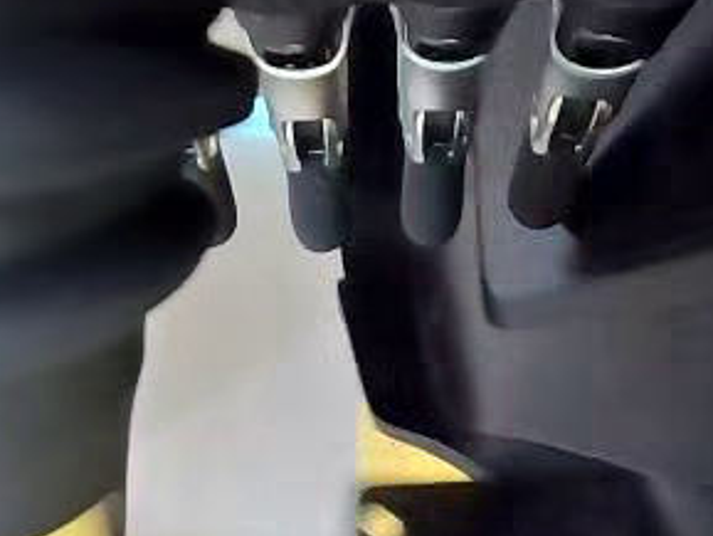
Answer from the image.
Camera-to-point x=544, y=309 range (centimeters)? Roughly is fine.
16 centimetres.
How far into the scene is point x=324, y=238, counting from the camera (centimeters)? Roughly is fine.
16 centimetres.
Looking at this photo, what's the depth of point x=164, y=151 (centimeters)? Roughly is fine.
6 centimetres.
If you stretched a string from point x=119, y=443 straight to point x=544, y=309, how long would it be (centimeters)? Roughly is fine.
10 centimetres.
What distance separates point x=119, y=443 from the camera (centimeters)? Roughly is fine.
8 centimetres.
Verify: point x=275, y=82 has smaller depth from the camera than point x=524, y=406. (yes/no)
Yes.
How far from the camera would you say point x=625, y=403 is (centimeters)? Roughly is fine.
14 centimetres.
how far point x=275, y=82 from point x=324, y=238
Report lengths in centimeters. Roughly is fine.
4 centimetres.
